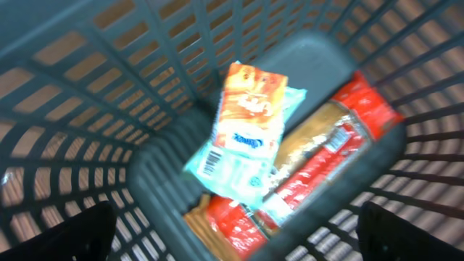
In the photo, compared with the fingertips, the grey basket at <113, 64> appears higher.
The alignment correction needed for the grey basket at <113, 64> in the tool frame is 8 centimetres to the left and 4 centimetres up.
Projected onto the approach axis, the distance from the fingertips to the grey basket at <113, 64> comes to 10 centimetres.
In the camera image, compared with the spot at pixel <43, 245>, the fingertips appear higher.
